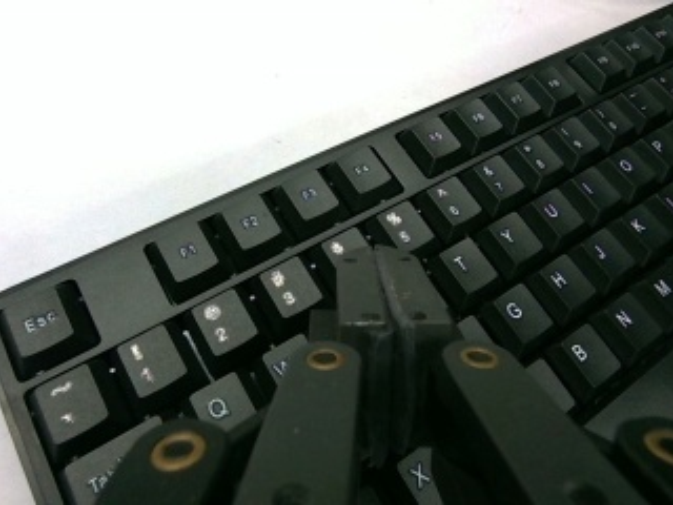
### Okay, the point at x=354, y=51 versus the point at x=289, y=259: which one's closer to the camera?
point at x=289, y=259

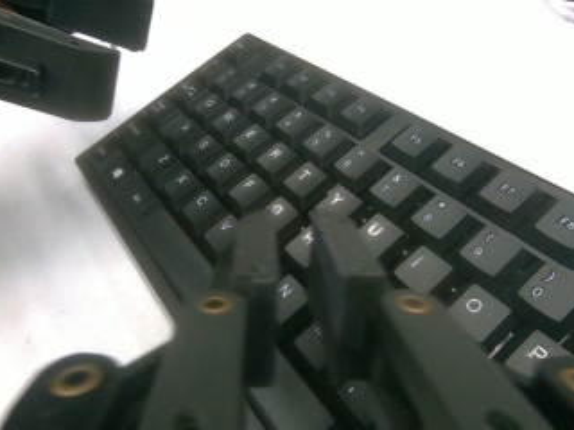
### Okay, the point at x=339, y=197 versus the point at x=156, y=172: which one's closer to the camera?
point at x=339, y=197

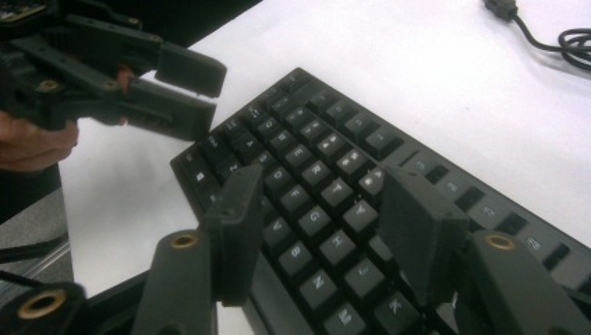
### Okay, the point at x=428, y=231 versus the point at x=548, y=81: which one's closer to the camera?
point at x=428, y=231

